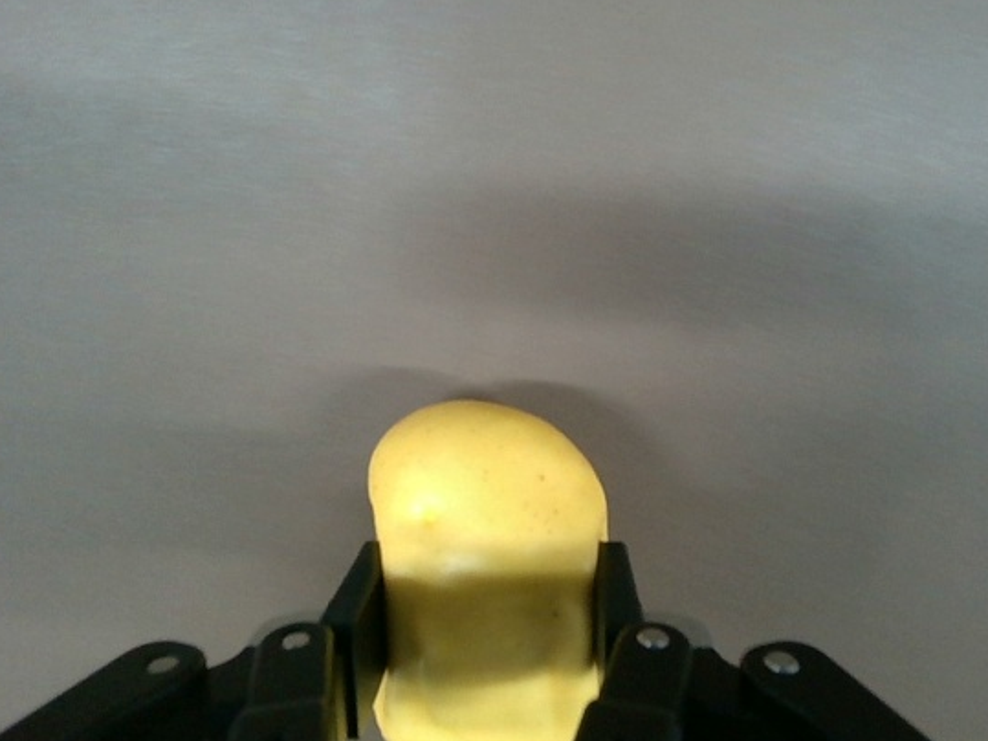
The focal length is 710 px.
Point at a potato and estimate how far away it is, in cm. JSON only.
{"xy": [490, 505], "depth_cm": 13.4}
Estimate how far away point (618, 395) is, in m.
0.181
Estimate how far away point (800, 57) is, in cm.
16.2
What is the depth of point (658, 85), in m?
0.163
